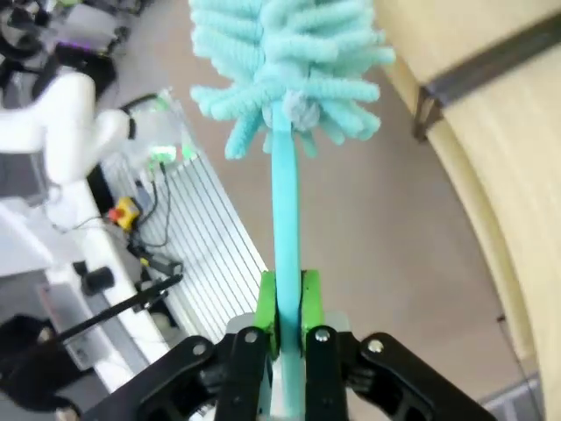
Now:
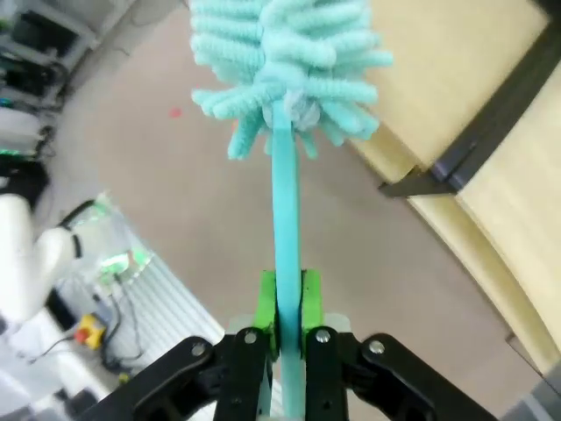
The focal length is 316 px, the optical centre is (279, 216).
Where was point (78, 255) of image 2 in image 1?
[131, 137]
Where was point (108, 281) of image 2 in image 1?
[153, 168]
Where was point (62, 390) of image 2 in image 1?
[83, 263]
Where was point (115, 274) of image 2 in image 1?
[161, 163]
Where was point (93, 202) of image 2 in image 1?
[155, 96]
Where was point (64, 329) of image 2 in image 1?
[101, 207]
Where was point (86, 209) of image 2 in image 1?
[147, 100]
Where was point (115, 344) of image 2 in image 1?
[144, 229]
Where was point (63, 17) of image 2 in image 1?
out of view
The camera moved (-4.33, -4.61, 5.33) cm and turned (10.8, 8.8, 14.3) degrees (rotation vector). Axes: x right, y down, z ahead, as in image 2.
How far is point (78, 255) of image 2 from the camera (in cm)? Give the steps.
In image 1: (131, 137)
Lens distortion: too large to triangulate
Depth ≈ 62.2 cm
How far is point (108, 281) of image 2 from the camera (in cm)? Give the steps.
In image 1: (153, 168)
Lens distortion: too large to triangulate
Depth ≈ 76.7 cm
